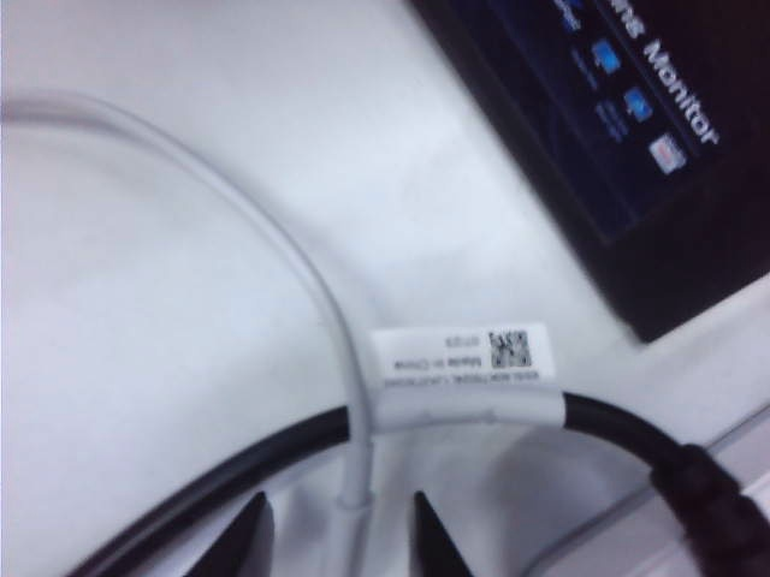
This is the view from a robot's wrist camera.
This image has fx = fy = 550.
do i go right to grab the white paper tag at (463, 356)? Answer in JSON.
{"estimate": true}
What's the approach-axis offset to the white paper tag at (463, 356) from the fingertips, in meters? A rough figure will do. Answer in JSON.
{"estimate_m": 0.02}
